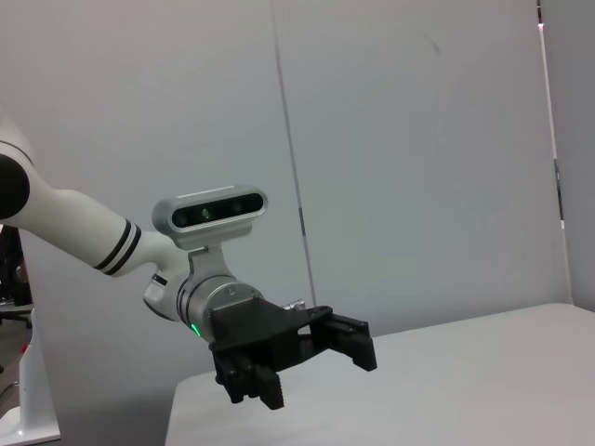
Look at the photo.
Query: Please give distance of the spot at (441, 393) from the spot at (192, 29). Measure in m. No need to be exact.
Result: 0.59
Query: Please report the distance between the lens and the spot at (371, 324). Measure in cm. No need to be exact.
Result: 90
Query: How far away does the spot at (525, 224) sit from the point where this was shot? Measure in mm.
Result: 902
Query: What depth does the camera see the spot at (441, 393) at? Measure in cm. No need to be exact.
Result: 63
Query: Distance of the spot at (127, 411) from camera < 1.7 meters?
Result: yes
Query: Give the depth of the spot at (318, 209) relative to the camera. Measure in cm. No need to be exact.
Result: 88
